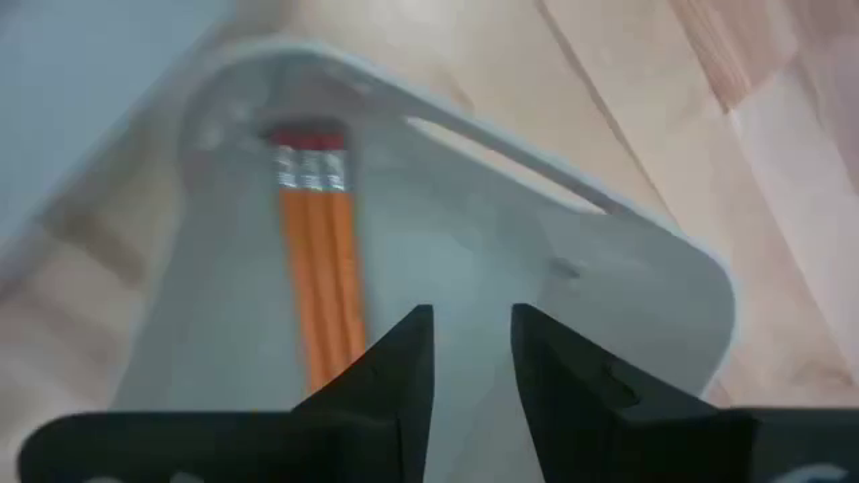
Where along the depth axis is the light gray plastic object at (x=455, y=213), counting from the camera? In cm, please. 16.9 cm
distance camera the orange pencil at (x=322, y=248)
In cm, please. 15.7 cm
